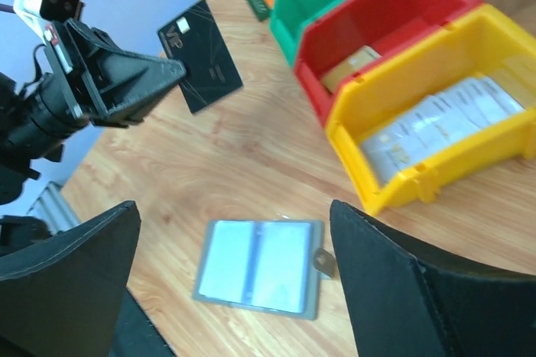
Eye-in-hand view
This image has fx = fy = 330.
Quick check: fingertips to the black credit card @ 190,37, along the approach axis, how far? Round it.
Roughly 7 inches
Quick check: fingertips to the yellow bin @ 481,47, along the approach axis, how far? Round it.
Roughly 8 inches
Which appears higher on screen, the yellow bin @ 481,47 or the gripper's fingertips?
The yellow bin @ 481,47
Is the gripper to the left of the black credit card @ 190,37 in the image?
Nope
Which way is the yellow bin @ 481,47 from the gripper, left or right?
Right
